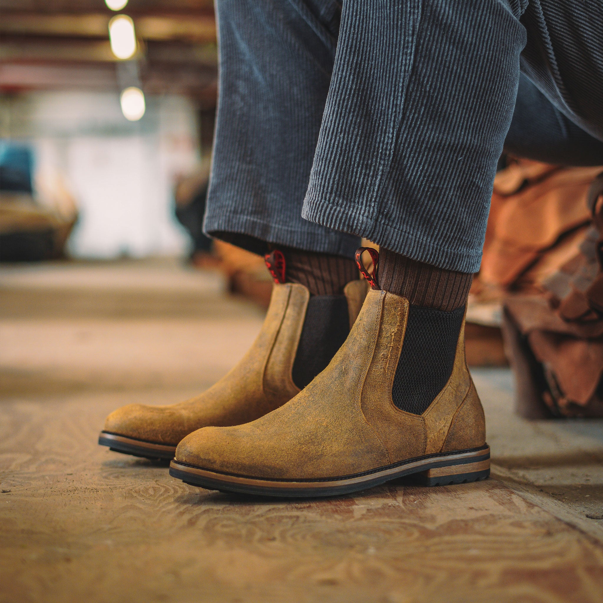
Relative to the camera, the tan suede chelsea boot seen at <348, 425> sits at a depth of 87 cm.
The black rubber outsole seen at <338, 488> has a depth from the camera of 85 cm.
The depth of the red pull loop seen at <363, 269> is 89 cm.
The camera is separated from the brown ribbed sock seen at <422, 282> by 88 cm.
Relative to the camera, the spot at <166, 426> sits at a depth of 97 cm.
